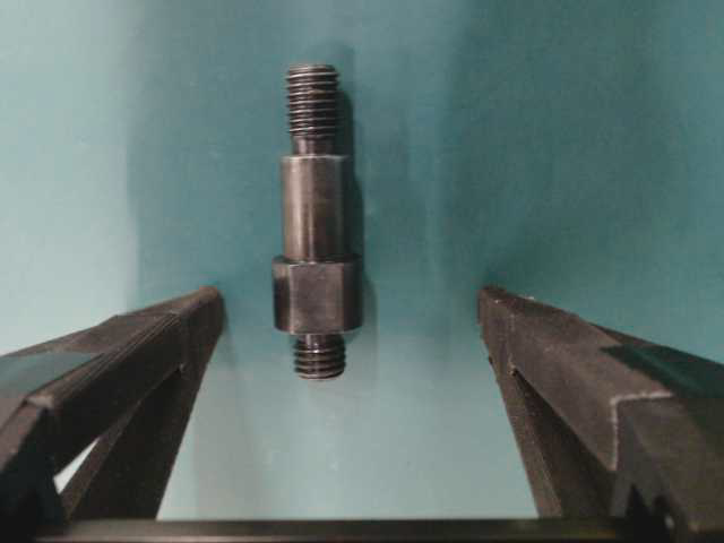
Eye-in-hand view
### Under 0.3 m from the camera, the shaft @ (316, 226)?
yes

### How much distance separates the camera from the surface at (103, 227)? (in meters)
approx. 0.141 m

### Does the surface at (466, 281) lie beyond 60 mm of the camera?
yes

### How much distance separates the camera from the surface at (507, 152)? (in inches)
approx. 5.6 in

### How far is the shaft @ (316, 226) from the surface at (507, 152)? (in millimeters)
approx. 41 mm

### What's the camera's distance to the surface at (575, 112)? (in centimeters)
approx. 14.1 cm

